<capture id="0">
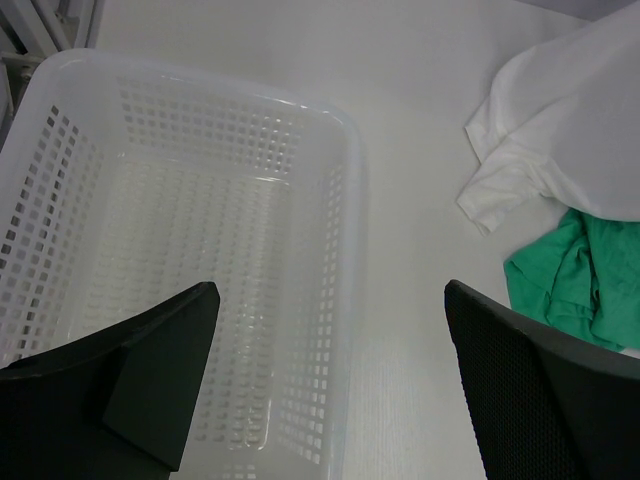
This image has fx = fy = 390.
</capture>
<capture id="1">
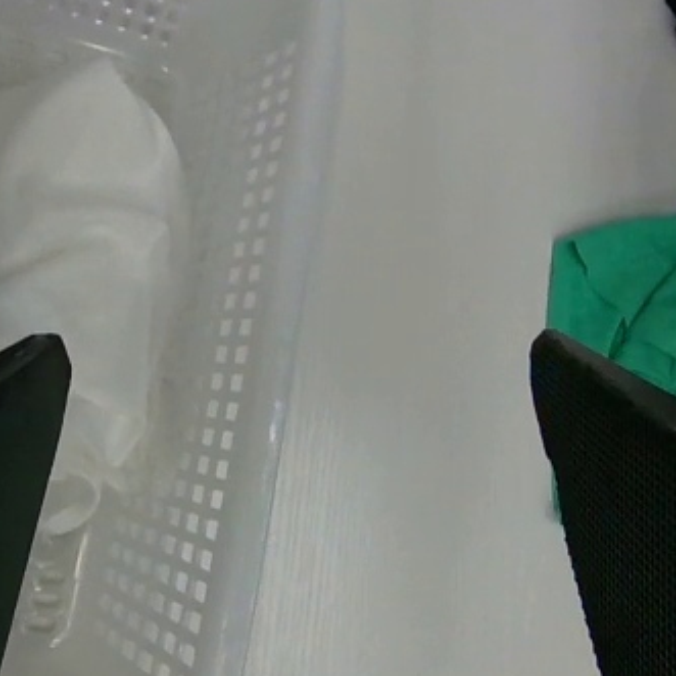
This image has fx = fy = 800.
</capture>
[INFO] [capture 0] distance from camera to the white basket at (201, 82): 33.0 cm
